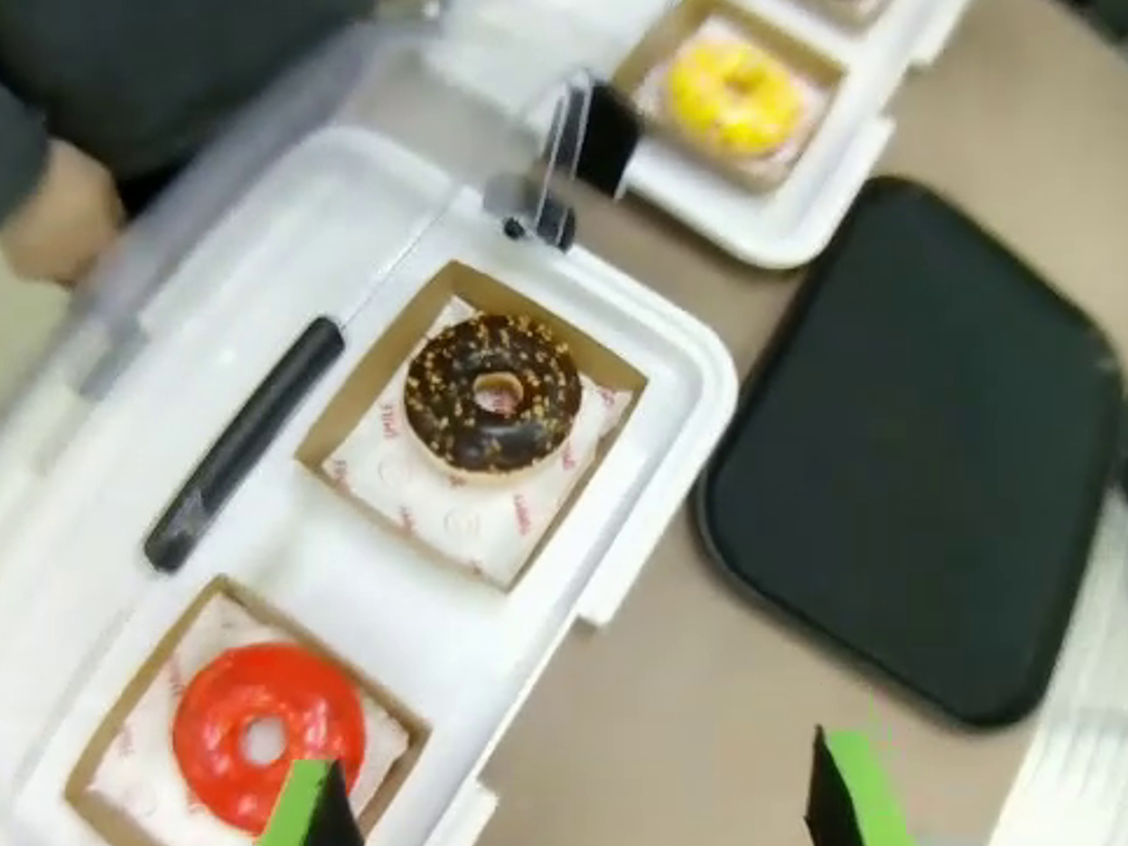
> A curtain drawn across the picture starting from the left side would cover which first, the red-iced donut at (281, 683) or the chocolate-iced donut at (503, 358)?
The red-iced donut.
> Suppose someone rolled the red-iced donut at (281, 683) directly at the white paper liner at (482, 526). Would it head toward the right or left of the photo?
Right.
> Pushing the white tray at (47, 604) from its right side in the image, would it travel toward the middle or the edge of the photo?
The edge.
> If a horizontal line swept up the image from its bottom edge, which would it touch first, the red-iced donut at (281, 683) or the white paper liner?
The red-iced donut.
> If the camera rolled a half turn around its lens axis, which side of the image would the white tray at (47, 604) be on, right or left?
Right.
